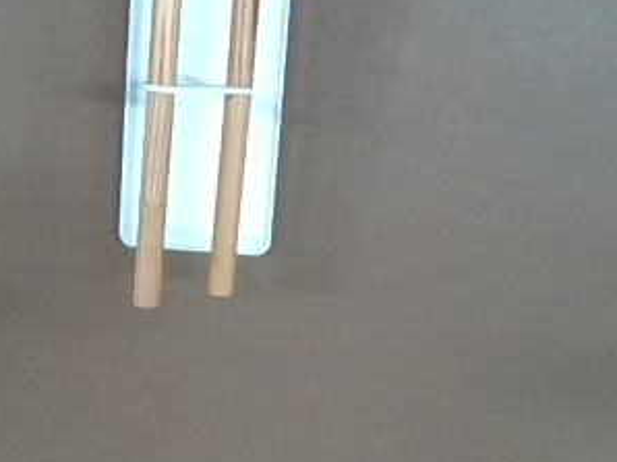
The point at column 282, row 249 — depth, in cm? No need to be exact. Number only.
57
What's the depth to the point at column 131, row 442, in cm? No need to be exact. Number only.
59
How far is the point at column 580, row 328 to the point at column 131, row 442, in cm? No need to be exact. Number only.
34
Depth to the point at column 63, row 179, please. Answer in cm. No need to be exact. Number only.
54
